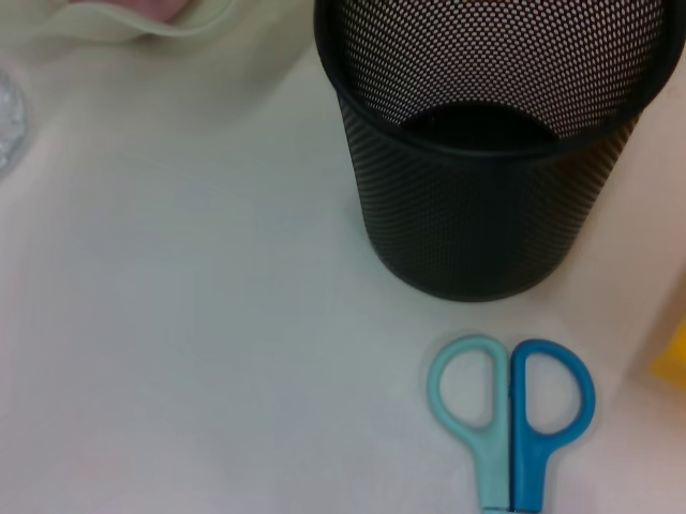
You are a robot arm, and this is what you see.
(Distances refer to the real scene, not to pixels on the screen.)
How long would a straight line from the spot at (148, 178) to the spot at (424, 395) be?
Around 13.8 cm.

Tell me how far into the scene the spot at (148, 178) sits, measured from the camera.
Around 26.1 cm.

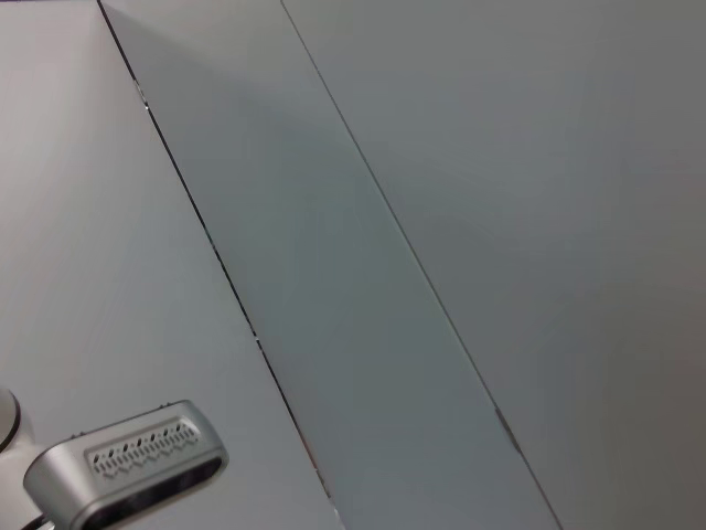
How long would a straight line from the spot at (14, 250) to the spot at (670, 402) be?
Around 81.7 cm.

Tell me how far into the scene the spot at (670, 402) sits, measured from the camera.
Around 52.0 cm.

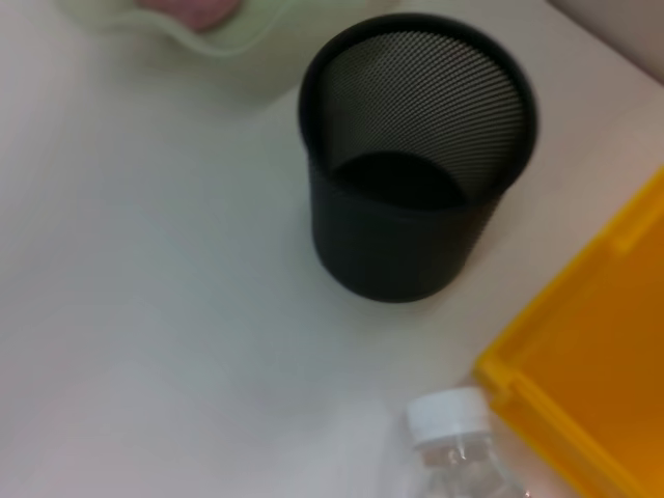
How long would a straight line from the spot at (202, 455) to the spot at (269, 227) be?
Around 10.9 cm.

Tell me how far into the scene the spot at (78, 221) sits, measured from the camera.
Around 30.7 cm.

